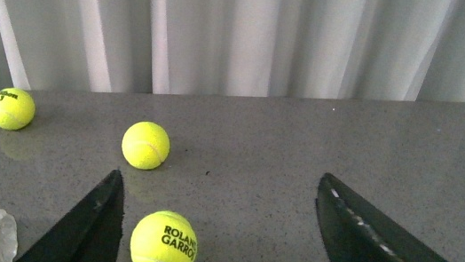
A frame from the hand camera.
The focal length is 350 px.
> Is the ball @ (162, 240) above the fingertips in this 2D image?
no
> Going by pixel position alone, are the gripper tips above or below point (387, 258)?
above
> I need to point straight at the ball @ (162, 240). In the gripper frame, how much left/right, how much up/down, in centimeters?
3.0 centimeters left / 20.9 centimeters down
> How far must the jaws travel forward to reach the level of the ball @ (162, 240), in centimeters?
14.7 centimeters
